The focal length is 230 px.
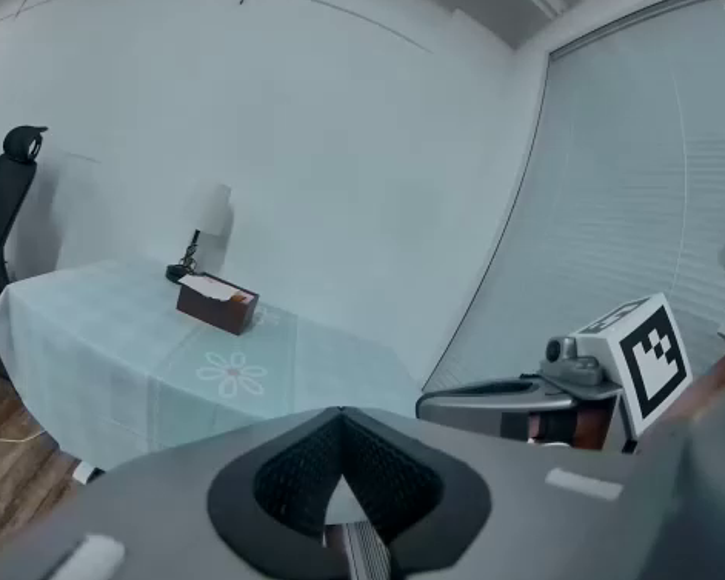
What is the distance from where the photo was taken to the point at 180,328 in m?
0.475

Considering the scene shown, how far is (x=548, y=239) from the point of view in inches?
30.66

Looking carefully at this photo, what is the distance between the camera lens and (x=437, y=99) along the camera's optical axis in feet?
2.999

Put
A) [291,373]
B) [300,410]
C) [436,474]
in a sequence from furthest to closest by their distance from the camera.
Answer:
[291,373] → [300,410] → [436,474]

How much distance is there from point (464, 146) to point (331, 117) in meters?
0.633

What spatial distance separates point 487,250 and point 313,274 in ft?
2.888

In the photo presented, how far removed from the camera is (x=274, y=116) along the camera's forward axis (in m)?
0.776

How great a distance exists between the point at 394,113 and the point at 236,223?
825 millimetres

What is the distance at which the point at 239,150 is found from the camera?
0.772m

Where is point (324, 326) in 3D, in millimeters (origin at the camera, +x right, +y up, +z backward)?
(-164, -159, -974)

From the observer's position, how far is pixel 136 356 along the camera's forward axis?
31.9 cm

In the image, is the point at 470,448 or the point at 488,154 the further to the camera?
the point at 488,154

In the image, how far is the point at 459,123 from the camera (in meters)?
0.963

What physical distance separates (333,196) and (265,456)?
954 millimetres

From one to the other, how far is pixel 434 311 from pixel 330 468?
109.7 centimetres

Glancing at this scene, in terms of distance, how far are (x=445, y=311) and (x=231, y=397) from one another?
1.016 metres

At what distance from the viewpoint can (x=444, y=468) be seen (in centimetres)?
5.4

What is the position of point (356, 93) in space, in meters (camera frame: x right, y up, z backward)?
(-0.014, 0.843, -0.830)

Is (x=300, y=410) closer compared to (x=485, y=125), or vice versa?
(x=300, y=410)

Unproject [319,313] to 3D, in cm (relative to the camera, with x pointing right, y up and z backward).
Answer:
(-18.5, -9.9, -98.1)

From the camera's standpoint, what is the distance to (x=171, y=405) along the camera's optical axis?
1.057 feet

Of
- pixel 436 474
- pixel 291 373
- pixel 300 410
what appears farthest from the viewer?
pixel 291 373

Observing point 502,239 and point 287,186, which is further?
point 502,239
